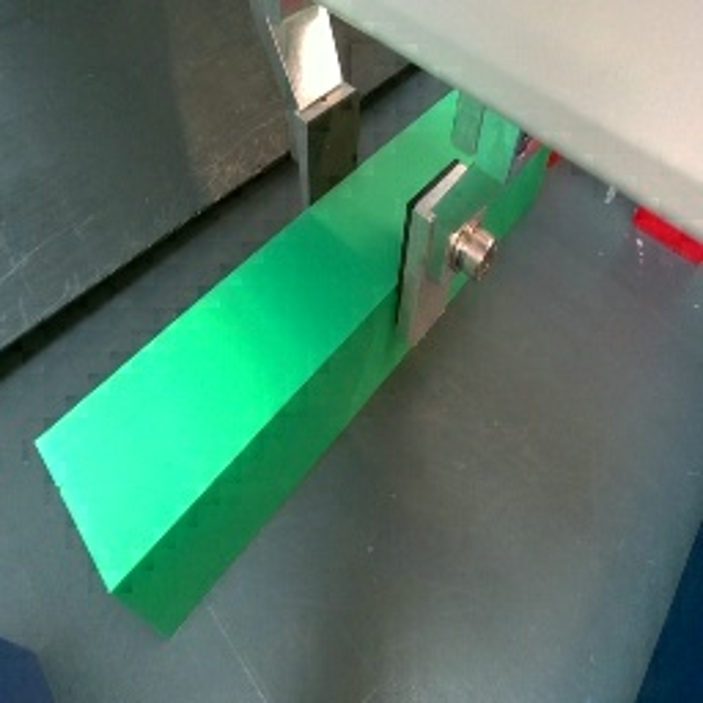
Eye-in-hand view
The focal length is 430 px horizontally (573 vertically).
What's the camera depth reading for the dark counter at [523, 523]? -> 13.0 centimeters
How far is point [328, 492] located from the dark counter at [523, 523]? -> 6.0 centimeters
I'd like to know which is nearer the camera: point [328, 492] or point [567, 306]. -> point [328, 492]
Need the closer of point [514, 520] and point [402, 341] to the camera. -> point [514, 520]
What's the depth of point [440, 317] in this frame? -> 16.8 centimeters
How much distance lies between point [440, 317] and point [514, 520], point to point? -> 6.3 centimeters
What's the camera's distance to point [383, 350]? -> 15.3 centimeters
